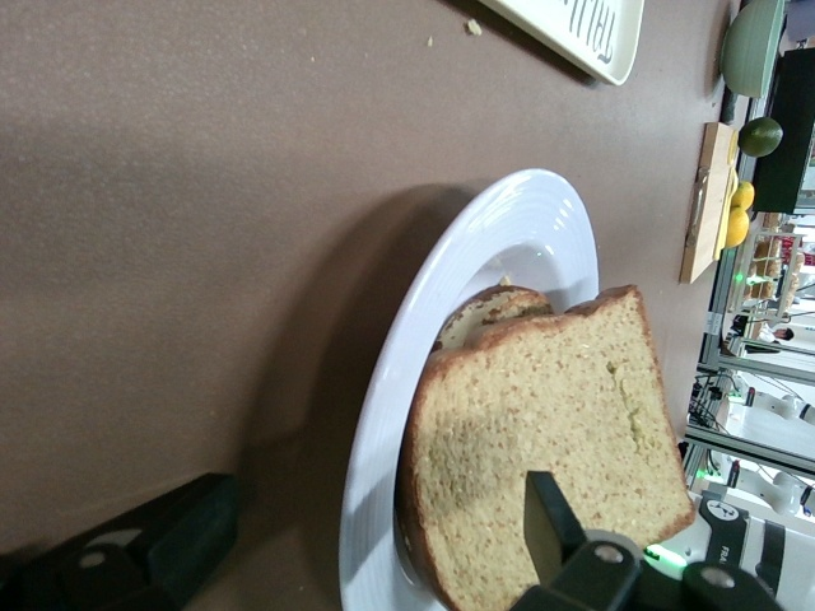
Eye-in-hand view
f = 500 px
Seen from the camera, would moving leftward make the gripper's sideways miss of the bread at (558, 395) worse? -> yes
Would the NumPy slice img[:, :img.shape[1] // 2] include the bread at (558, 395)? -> no
